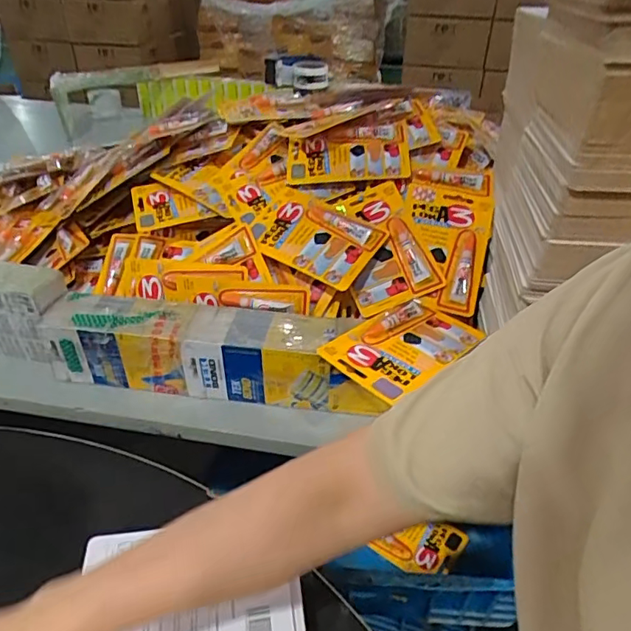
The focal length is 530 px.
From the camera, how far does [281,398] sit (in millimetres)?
624

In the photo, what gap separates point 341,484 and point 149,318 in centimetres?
36.2

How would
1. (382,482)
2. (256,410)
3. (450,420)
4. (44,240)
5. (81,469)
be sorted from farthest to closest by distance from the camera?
(44,240), (256,410), (81,469), (382,482), (450,420)

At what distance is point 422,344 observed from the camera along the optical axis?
0.587 m

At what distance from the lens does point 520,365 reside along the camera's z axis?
0.873 feet

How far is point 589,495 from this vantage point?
0.257 metres

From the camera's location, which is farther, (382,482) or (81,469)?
(81,469)

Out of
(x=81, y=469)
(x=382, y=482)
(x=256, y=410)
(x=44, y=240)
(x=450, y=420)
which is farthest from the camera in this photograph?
(x=44, y=240)

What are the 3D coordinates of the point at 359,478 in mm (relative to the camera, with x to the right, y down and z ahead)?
(28, 106, 343)

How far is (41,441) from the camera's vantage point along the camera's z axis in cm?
58.6

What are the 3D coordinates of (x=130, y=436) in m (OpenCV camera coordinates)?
(-0.222, 0.144, 0.633)

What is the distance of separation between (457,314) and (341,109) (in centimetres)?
38.5

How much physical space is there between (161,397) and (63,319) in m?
0.144

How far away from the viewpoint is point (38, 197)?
0.892 meters

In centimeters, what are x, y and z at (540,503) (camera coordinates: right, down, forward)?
(11.5, 9.6, 26.9)

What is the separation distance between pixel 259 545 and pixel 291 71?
154.2 centimetres

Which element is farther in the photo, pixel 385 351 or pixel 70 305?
pixel 70 305

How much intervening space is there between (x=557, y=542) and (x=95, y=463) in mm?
464

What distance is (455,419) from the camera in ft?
0.966

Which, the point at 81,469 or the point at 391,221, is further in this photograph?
the point at 391,221

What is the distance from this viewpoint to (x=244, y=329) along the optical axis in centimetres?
61.0

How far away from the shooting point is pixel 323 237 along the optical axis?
2.232 ft

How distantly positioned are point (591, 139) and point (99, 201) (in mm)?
699
